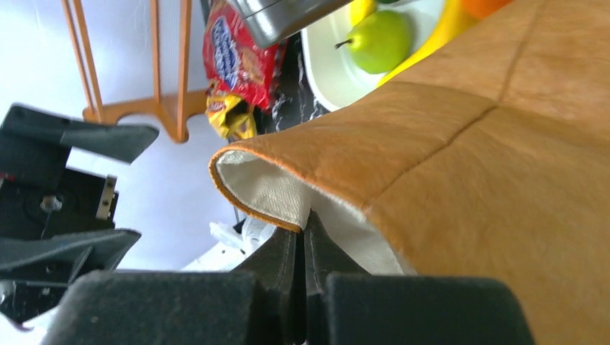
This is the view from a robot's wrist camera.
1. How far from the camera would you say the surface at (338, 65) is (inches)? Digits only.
17.3
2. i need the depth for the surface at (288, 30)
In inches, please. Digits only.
5.5
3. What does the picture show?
It shows a gripper's close-up view of a brown item with a pale lining, with fruit in a white container and colorful packages behind it.
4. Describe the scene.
A large brown item with a pale lining fills much of the view, with dark gripper parts at the bottom edge. Behind it are a white container holding a green pear and other yellow and orange items, a grey cylindrical object, and red and yellow packages. On the left, a black mechanical device and a wooden frame stand against a pale surface.
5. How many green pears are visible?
There is one green pear visible.
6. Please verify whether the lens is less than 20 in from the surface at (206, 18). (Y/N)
N
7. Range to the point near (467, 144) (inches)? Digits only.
5.4
